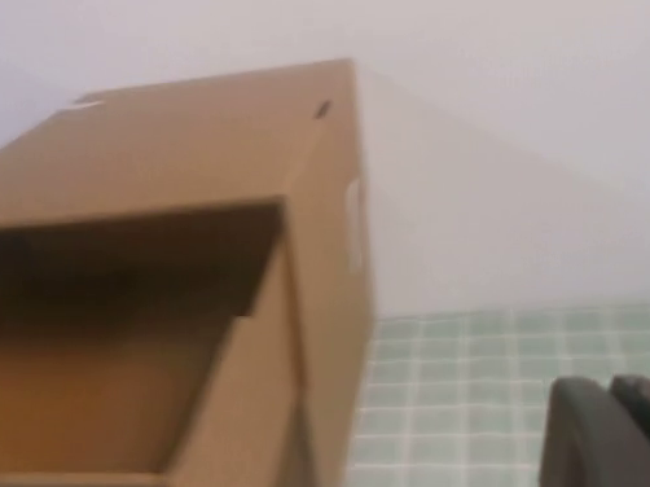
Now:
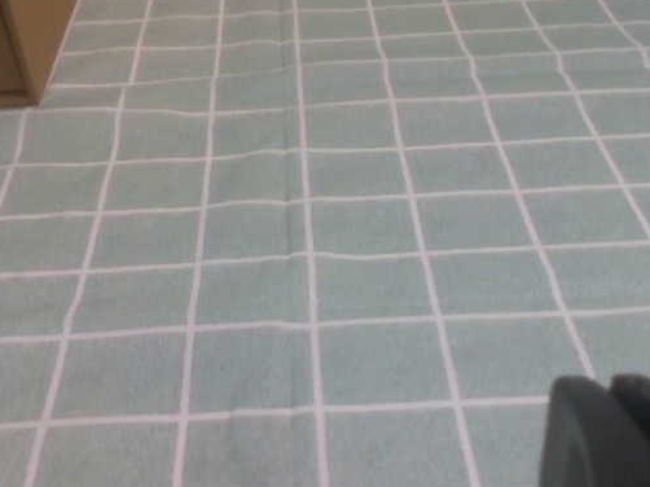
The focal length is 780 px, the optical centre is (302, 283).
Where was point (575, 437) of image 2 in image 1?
on the gripper
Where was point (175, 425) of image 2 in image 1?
out of view
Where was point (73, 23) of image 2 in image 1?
[348, 465]
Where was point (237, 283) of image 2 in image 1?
out of view
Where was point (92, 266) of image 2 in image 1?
out of view
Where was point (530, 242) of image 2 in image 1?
out of view
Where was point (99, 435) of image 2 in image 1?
out of view
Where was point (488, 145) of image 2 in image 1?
out of view
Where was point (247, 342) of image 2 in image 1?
out of view
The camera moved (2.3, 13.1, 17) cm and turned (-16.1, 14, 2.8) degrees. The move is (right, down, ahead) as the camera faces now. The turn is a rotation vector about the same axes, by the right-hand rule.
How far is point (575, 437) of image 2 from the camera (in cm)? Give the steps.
Match in image 1: it moves with the camera, so can't triangulate
Depth by eye ≈ 9.9 cm
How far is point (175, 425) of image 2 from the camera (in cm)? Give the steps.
Match in image 1: out of view, so can't triangulate
Depth by eye ≈ 27.0 cm
